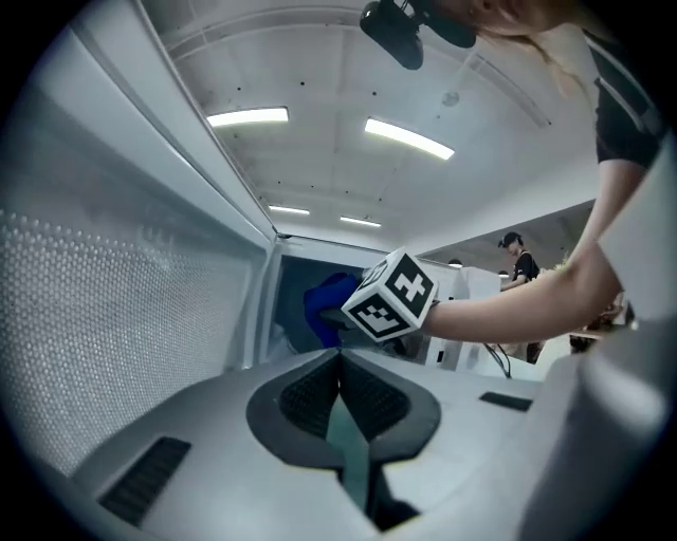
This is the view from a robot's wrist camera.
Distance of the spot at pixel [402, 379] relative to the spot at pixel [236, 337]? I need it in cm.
18
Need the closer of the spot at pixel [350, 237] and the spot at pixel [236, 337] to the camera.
spot at pixel [236, 337]
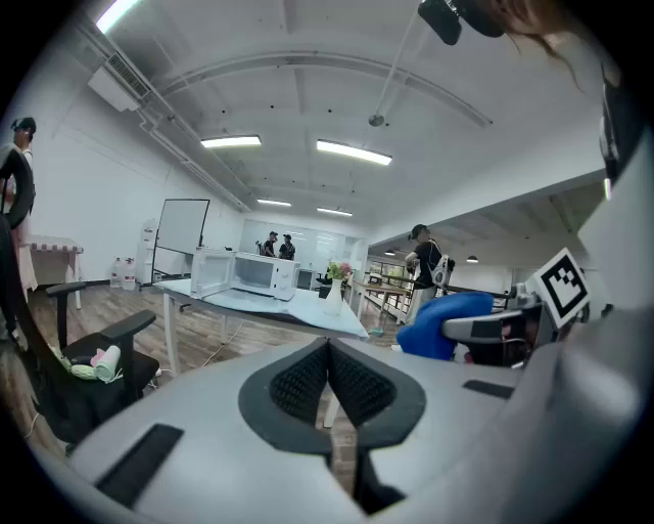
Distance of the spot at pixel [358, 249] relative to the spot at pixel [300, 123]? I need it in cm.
491
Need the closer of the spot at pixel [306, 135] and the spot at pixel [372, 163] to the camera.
spot at pixel [306, 135]
